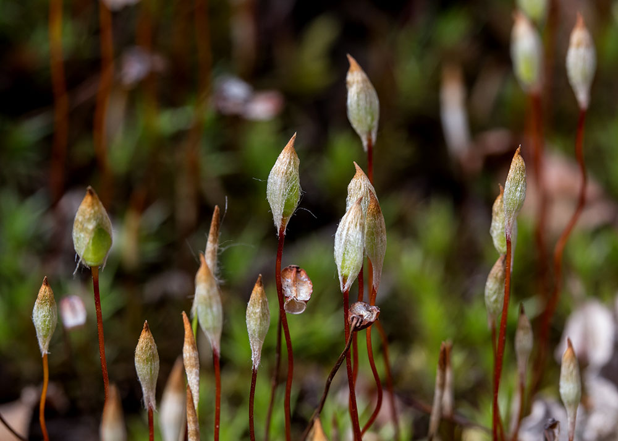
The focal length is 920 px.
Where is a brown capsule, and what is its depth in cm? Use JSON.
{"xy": [191, 359], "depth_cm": 5.9}
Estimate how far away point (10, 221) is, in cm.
10.1
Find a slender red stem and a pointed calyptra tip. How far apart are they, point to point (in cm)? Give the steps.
Slender red stem: at (560, 253), depth: about 8.0 cm
Pointed calyptra tip: at (209, 304), depth: about 5.8 cm
Gap in the image plane: about 2.8 cm
Depth gap = 8.0 - 5.8 = 2.2 cm
Distance = sqrt(gap in the image plane^2 + depth gap^2) = sqrt(2.8^2 + 2.2^2) = 3.6 cm
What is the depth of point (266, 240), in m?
0.109
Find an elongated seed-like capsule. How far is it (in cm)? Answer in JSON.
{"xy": [283, 186], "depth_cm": 5.9}
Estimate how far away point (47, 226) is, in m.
0.104
